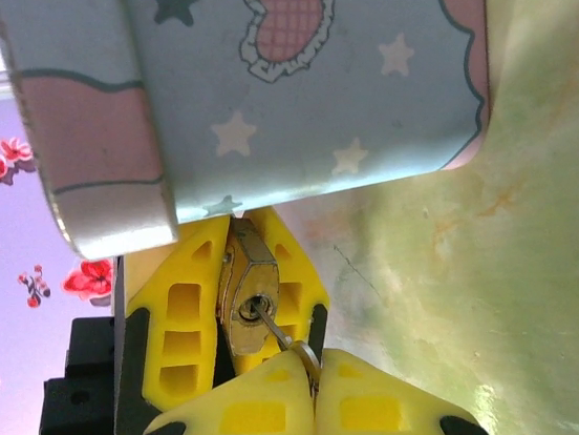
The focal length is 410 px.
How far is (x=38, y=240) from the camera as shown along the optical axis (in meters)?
0.719

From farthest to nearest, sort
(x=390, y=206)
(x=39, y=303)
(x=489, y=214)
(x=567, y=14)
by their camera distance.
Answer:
(x=39, y=303)
(x=390, y=206)
(x=489, y=214)
(x=567, y=14)

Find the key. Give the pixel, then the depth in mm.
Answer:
(273, 331), 108 mm

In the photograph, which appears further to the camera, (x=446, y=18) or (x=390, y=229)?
(x=390, y=229)

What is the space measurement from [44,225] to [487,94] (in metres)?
0.802

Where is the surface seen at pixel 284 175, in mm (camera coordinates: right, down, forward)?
(-1, -7, 68)

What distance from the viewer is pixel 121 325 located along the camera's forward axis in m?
0.115

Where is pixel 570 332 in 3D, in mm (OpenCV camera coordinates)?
(48, 20, 67)

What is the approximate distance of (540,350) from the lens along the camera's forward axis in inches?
2.92

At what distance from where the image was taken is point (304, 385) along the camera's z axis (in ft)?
0.245

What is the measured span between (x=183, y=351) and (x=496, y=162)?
9.3 centimetres

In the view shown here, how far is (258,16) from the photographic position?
62mm

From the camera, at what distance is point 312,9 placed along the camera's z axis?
64 millimetres

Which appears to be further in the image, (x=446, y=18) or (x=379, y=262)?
(x=379, y=262)

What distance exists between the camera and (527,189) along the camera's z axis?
70 mm

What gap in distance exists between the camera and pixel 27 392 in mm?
665

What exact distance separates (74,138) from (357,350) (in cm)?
14.8

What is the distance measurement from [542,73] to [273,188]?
0.047 m
